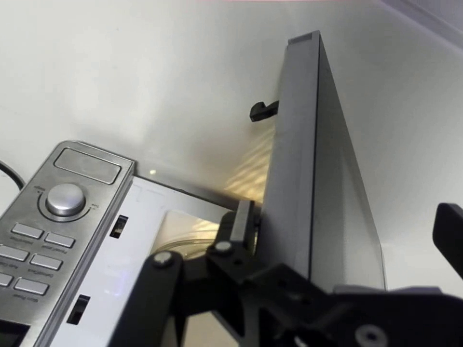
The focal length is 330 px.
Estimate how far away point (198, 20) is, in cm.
26.5
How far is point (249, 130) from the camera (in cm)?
34.9
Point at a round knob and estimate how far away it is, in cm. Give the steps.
Location: (66, 196)
Endpoints: (65, 183), (65, 216)
Size in the image = 216 - 183 = 33 px
Physical size: about 3.2 cm
Depth = focal length * physical size / size in the image = 330 * 3.2 / 33 = 32.0 cm
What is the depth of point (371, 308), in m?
0.082
